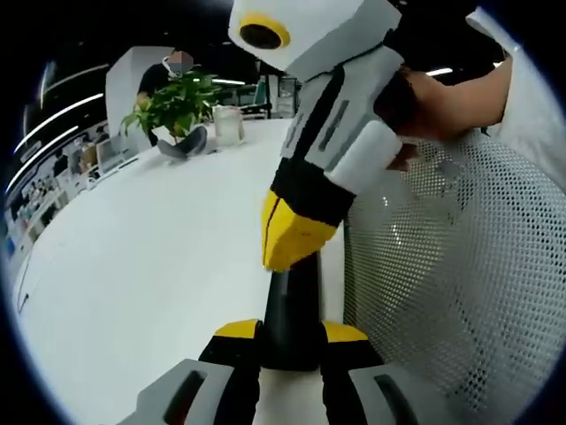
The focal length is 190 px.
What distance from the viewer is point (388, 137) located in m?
0.055

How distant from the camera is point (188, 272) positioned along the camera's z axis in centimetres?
16.0

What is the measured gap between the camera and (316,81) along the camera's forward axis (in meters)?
0.090

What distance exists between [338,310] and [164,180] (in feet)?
1.463

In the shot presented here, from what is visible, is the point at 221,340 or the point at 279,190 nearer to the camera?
the point at 221,340

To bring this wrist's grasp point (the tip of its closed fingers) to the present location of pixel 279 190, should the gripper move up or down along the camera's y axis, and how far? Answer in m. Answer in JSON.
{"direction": "up", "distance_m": 0.070}

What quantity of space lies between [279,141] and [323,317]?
0.588m

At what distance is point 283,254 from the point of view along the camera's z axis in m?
0.098

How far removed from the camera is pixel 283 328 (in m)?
0.103

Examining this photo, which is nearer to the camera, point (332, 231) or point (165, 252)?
point (332, 231)

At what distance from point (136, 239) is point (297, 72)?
0.271 m

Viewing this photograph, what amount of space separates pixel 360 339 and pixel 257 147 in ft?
1.835

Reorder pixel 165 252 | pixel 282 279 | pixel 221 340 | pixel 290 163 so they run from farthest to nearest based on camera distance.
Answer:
pixel 165 252 > pixel 282 279 > pixel 290 163 > pixel 221 340

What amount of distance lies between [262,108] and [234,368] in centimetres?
182.3

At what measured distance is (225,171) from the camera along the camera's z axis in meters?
0.368

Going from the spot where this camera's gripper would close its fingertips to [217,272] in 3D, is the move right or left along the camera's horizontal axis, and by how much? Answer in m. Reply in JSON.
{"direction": "left", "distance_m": 0.069}

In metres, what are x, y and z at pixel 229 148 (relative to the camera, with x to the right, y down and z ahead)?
(-0.204, -0.255, 0.538)

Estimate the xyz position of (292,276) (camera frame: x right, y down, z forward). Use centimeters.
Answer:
(0.0, 3.5, 13.0)

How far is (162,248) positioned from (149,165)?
54.3 centimetres

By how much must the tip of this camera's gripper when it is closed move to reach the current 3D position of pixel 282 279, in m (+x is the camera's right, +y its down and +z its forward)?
(-0.005, -0.014, 0.005)

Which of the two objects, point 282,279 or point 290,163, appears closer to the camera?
point 290,163

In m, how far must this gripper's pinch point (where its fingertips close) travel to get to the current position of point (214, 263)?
0.090

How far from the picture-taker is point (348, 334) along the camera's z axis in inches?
3.30

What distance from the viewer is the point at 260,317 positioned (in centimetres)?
12.9

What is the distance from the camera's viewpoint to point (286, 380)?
0.299 feet

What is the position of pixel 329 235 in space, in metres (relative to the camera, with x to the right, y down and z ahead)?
(0.018, 0.004, 0.092)

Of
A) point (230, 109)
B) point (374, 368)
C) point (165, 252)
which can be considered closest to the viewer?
point (374, 368)
